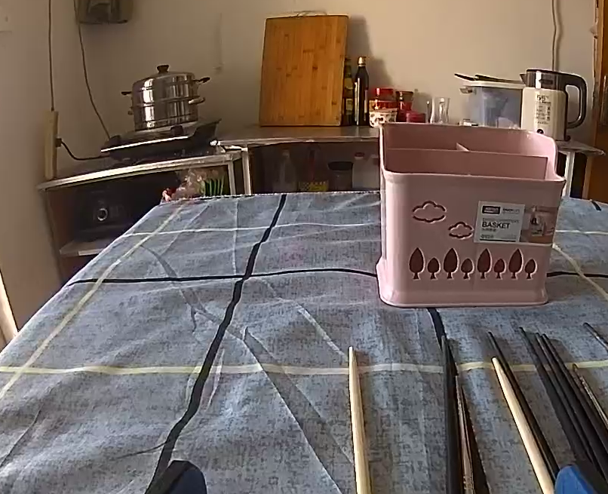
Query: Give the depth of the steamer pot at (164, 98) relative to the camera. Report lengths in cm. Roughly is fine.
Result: I'd estimate 147 centimetres.
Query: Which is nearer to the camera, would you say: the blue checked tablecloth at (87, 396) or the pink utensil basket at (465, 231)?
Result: The blue checked tablecloth is closer.
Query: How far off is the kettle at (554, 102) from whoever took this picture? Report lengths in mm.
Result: About 1222 millimetres from the camera.
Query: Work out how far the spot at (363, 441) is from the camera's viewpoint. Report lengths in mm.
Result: Its depth is about 226 millimetres.
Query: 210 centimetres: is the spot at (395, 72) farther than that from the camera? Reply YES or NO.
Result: NO
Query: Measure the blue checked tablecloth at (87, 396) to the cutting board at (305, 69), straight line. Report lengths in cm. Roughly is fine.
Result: Best guess: 158 centimetres.
